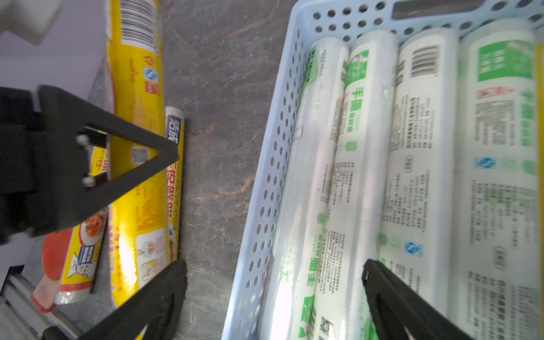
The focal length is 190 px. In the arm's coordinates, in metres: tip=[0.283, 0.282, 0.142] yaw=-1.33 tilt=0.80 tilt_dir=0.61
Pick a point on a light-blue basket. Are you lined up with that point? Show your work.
Light-blue basket: pixel (265, 176)
Going straight down, the gripper lands at: (307, 251)
Gap right in the image ≈ -0.029 m
Gap up in the image ≈ 0.061 m
Image right, in the arm's axes = (cos(yaw), sin(yaw)) = (cos(-1.33), sin(-1.33)) = (0.238, -0.971)
Image up, in the arm's axes = (-sin(yaw), cos(yaw)) = (0.971, 0.238)
Move = gap right × image right + gap up × image up = -0.029 × (0.238, -0.971) + 0.061 × (0.971, 0.238) = (0.052, 0.043) m
New position = tip + move = (0.283, 0.282) + (0.052, 0.043) = (0.335, 0.325) m
Distance to move = √(0.052² + 0.043²) = 0.067 m
Lined up (within 0.02 m)? 0.067 ≥ 0.02, so no
